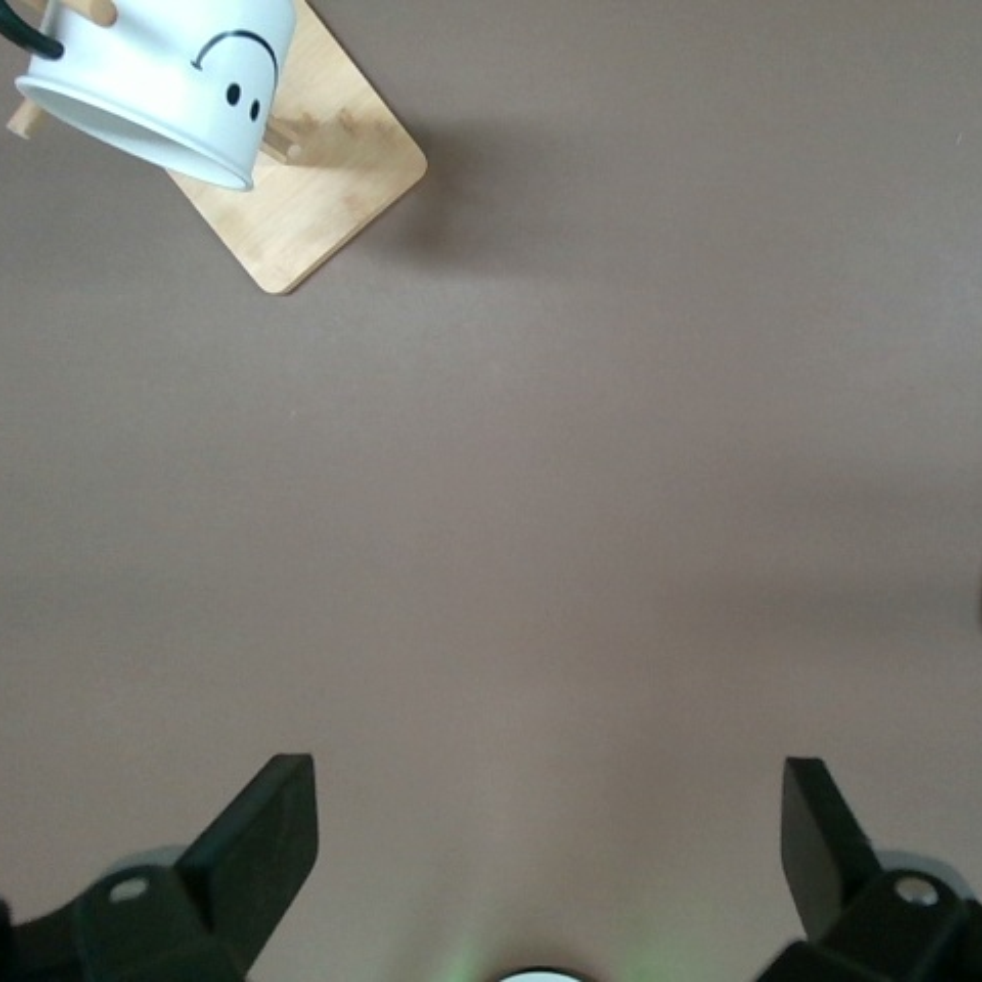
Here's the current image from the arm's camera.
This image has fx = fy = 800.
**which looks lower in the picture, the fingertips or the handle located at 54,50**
the fingertips

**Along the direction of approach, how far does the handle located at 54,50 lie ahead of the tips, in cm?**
16.4 centimeters

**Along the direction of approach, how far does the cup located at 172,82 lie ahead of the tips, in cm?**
17.5 centimeters

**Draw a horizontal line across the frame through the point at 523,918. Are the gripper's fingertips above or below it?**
above

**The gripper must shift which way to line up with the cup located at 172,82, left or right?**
left

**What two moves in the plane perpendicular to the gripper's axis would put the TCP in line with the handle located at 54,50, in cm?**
left: 20.4 centimeters; up: 22.5 centimeters

